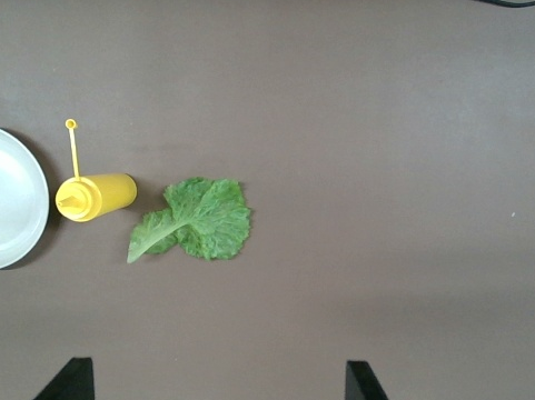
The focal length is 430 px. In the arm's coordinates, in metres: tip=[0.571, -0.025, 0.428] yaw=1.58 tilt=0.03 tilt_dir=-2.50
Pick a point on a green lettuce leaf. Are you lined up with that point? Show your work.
Green lettuce leaf: at (206, 220)
Spot straight below the gripper: (247, 230)
Error right in the picture ≈ -0.054 m
Error up in the picture ≈ 0.015 m
Picture right, in the arm's axes = (cos(yaw), sin(yaw)) = (cos(1.58), sin(1.58)) = (-0.009, 1.000)
Picture up, in the arm's axes = (-sin(yaw), cos(yaw)) = (-1.000, -0.009)
Move = error right * picture right + error up * picture up = -0.054 * (-0.009, 1.000) + 0.015 * (-1.000, -0.009) = (-0.015, -0.054) m
Goal = tip + move = (0.571, -0.025) + (-0.015, -0.054) = (0.556, -0.079) m
Distance to move = sqrt((-0.015)^2 + (-0.054)^2) = 0.056 m
Lined up (within 0.02 m)? 0.056 >= 0.02, so no
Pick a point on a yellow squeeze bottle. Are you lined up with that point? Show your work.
Yellow squeeze bottle: at (85, 198)
Spot straight below the gripper: (247, 230)
Error right in the picture ≈ -0.161 m
Error up in the picture ≈ 0.053 m
Picture right, in the arm's axes = (cos(yaw), sin(yaw)) = (cos(1.58), sin(1.58)) = (-0.009, 1.000)
Picture up, in the arm's axes = (-sin(yaw), cos(yaw)) = (-1.000, -0.009)
Move = error right * picture right + error up * picture up = -0.161 * (-0.009, 1.000) + 0.053 * (-1.000, -0.009) = (-0.052, -0.161) m
Goal = tip + move = (0.571, -0.025) + (-0.052, -0.161) = (0.519, -0.186) m
Distance to move = sqrt((-0.052)^2 + (-0.161)^2) = 0.169 m
Lined up (within 0.02 m)? 0.169 >= 0.02, so no
